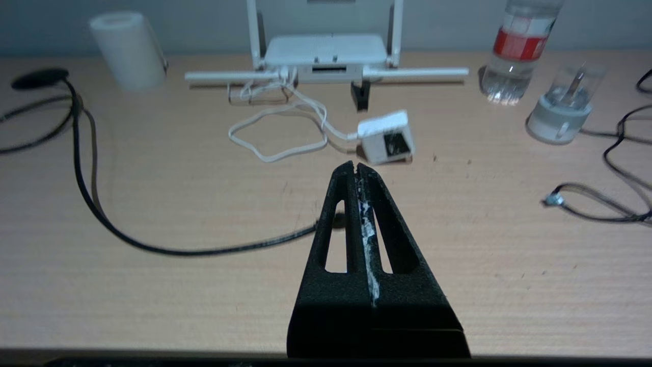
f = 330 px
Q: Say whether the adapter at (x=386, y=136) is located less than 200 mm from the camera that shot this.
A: No.
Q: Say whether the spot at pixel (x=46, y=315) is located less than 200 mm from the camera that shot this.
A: No.
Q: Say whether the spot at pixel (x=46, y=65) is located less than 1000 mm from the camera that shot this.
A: Yes.
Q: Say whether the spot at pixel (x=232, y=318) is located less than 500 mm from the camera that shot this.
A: Yes.
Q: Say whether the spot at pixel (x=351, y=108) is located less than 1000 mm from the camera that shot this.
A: Yes.
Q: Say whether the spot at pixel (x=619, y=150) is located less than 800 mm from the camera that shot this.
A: Yes.
